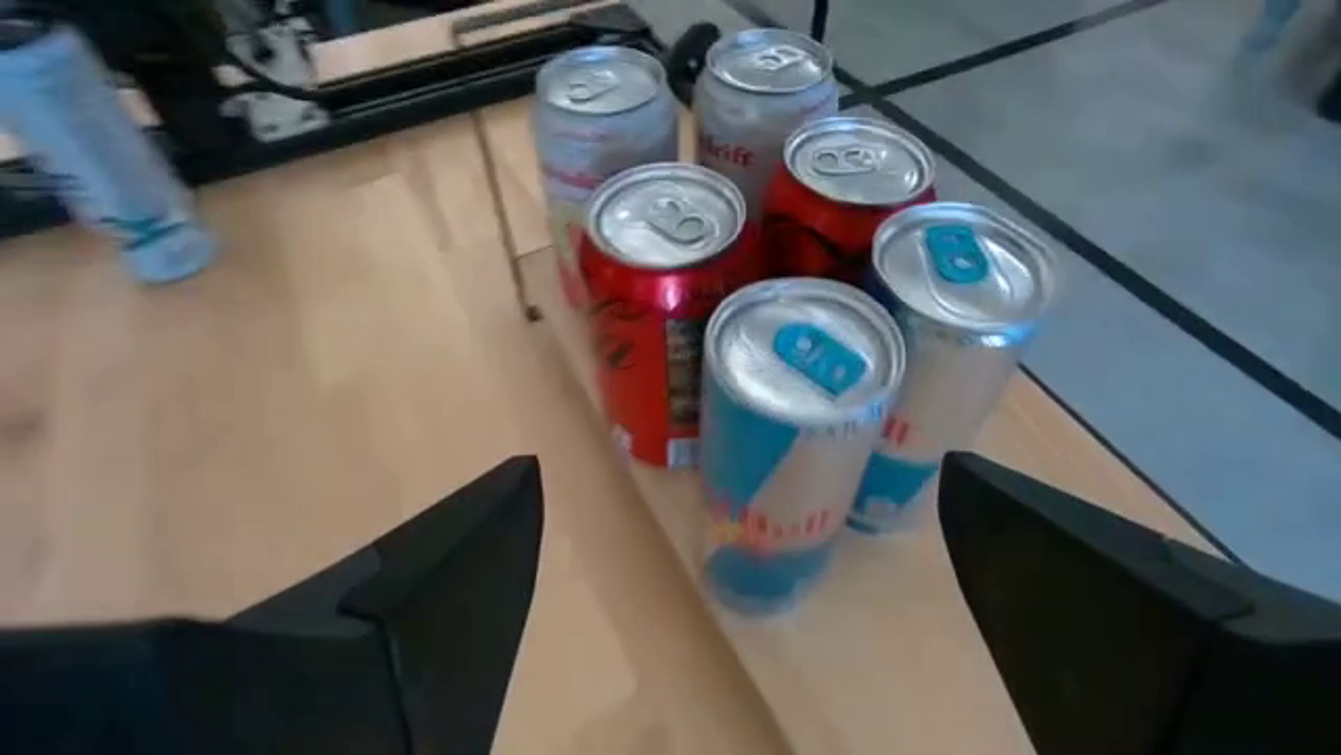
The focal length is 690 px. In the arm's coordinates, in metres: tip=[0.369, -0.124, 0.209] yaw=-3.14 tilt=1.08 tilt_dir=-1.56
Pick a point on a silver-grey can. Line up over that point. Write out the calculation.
Silver-grey can: pixel (765, 87)
Spot straight below the gripper: below the image
Offset right in the image ~ 0.028 m
Offset up in the image ~ 0.223 m
Image right, in the arm's axes = (cos(yaw), sin(yaw)) = (cos(-3.14), sin(-3.14)) = (-1.000, -0.002)
Image up, in the arm's axes = (-sin(yaw), cos(yaw)) = (0.002, -1.000)
Move = offset right * image right + offset up * image up = 0.028 * (-1.000, -0.002) + 0.223 * (0.002, -1.000) = (-0.028, -0.223) m
Target = tip + move = (0.369, -0.124) + (-0.028, -0.223) = (0.341, -0.347) m
Length of the move = sqrt((-0.028)**2 + (-0.223)**2) = 0.225 m
Already lined up (within 0.02 m)? 0.225 >= 0.02, so no
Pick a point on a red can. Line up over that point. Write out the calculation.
Red can: pixel (667, 252)
Spot straight below the gripper: below the image
Offset right in the image ~ -0.013 m
Offset up in the image ~ 0.118 m
Image right, in the arm's axes = (cos(yaw), sin(yaw)) = (cos(-3.14), sin(-3.14)) = (-1.000, -0.002)
Image up, in the arm's axes = (-sin(yaw), cos(yaw)) = (0.002, -1.000)
Move = offset right * image right + offset up * image up = -0.013 * (-1.000, -0.002) + 0.118 * (0.002, -1.000) = (0.013, -0.118) m
Target = tip + move = (0.369, -0.124) + (0.013, -0.118) = (0.382, -0.242) m
Length of the move = sqrt(0.013**2 + (-0.118)**2) = 0.119 m
Already lined up (within 0.02 m)? 0.119 >= 0.02, so no
